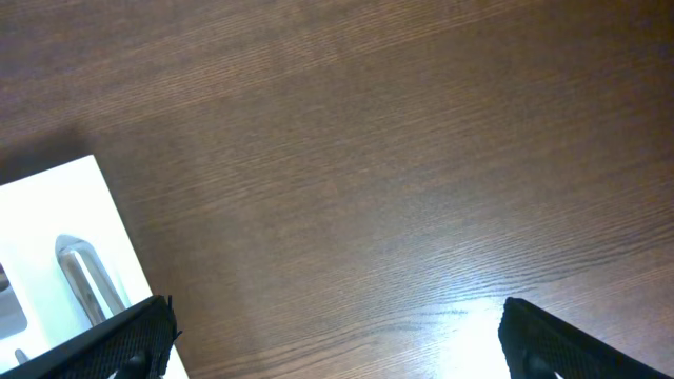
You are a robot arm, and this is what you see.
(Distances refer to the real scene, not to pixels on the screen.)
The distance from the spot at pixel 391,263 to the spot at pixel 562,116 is 227mm.
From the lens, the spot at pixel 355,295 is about 333mm away.
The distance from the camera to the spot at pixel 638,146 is 349mm.
